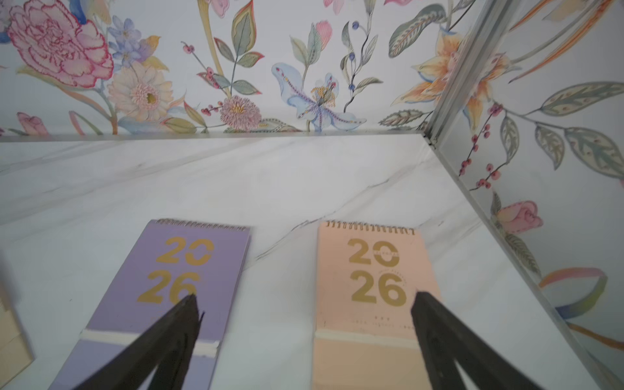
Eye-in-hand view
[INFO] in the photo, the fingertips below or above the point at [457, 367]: Above.
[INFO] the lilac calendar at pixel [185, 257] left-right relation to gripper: Left.
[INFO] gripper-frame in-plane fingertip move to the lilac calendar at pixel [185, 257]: Left by 166 millimeters and down by 127 millimeters.
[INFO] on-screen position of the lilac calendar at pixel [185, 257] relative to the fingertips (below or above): Above.
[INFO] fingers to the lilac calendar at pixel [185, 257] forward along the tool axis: 163 millimeters.
